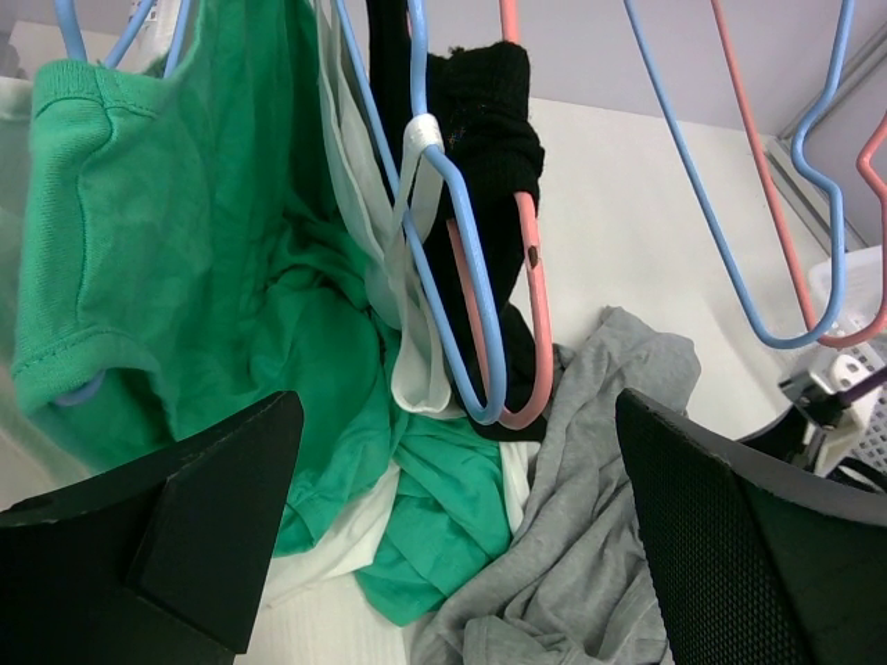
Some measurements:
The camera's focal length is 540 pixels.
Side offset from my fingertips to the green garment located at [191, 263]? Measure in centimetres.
10.6 cm to the left

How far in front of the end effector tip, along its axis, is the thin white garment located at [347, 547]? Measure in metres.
0.035 m

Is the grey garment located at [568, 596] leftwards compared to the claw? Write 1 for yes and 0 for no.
0

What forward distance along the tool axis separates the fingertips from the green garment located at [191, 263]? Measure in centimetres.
7.8 cm

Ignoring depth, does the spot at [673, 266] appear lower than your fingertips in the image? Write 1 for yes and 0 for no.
0

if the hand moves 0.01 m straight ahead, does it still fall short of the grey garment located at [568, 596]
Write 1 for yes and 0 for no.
1

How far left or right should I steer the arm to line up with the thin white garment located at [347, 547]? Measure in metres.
0.067 m to the left

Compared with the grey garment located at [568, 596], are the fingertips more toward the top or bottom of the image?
top

